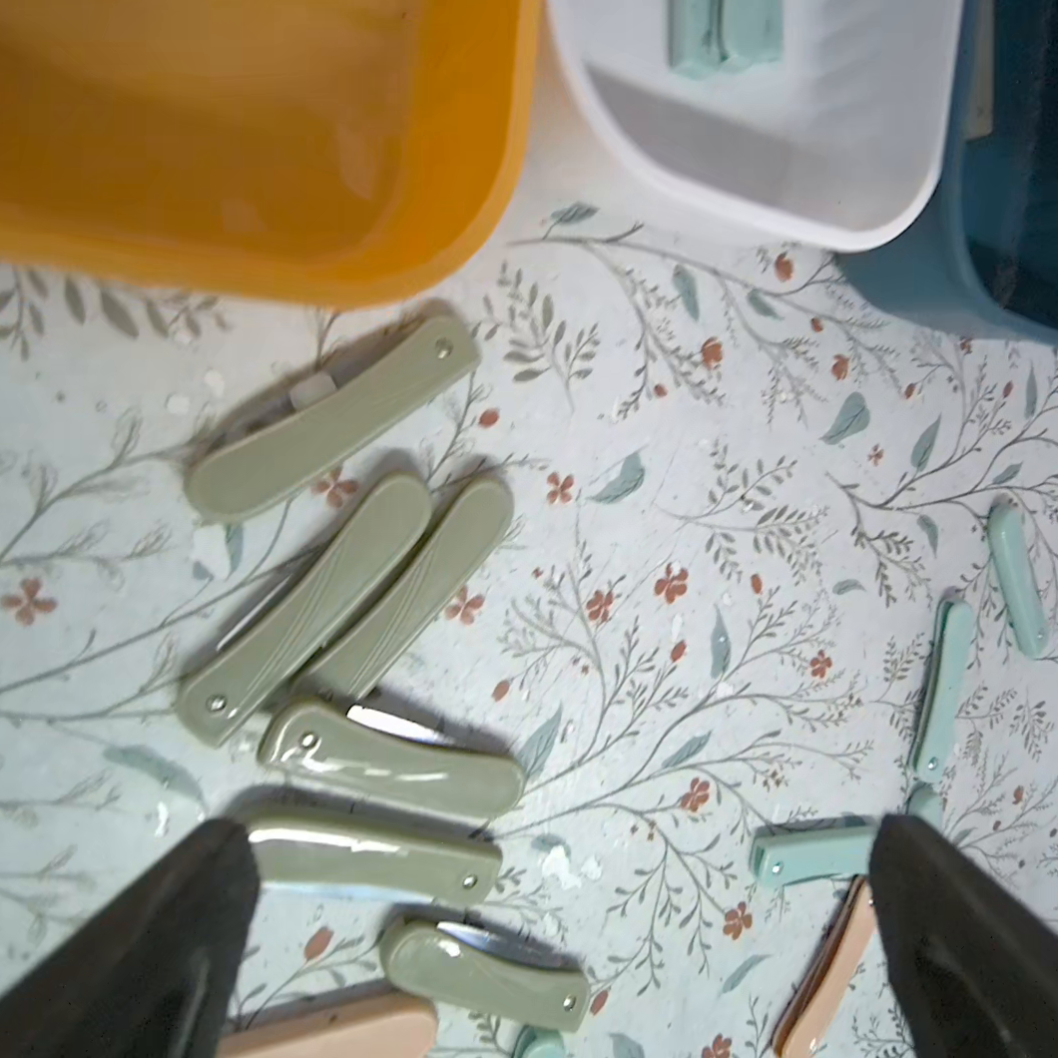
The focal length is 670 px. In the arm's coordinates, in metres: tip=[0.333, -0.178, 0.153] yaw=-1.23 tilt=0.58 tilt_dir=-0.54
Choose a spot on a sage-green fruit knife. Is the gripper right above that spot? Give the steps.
Sage-green fruit knife: at (476, 967)
Spot straight below the gripper: (383, 591)
Gap right in the image ≈ 0.030 m
Gap up in the image ≈ -0.142 m
Image right, in the arm's axes = (cos(yaw), sin(yaw)) = (cos(-1.23), sin(-1.23)) = (0.334, -0.942)
Image up, in the arm's axes = (-sin(yaw), cos(yaw)) = (0.942, 0.334)
Move = gap right × image right + gap up × image up = 0.030 × (0.334, -0.942) + (-0.142) × (0.942, 0.334) = (-0.124, -0.076) m
Target = tip + move = (0.333, -0.178) + (-0.124, -0.076) = (0.209, -0.254) m
Length of the move = √((-0.124)² + (-0.076)²) = 0.145 m
Lined up (within 0.02 m)? 0.145 ≥ 0.02, so no
